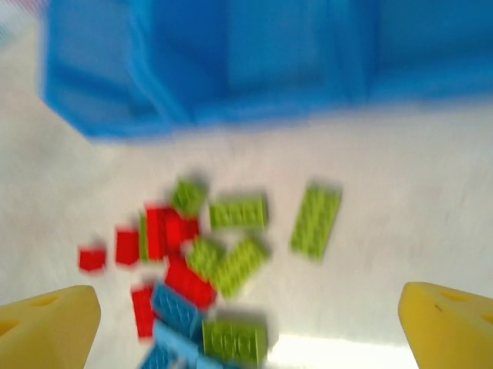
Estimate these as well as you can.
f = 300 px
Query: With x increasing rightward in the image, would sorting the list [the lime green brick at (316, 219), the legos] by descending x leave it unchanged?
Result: yes
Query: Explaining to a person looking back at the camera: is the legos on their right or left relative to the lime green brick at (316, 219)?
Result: right
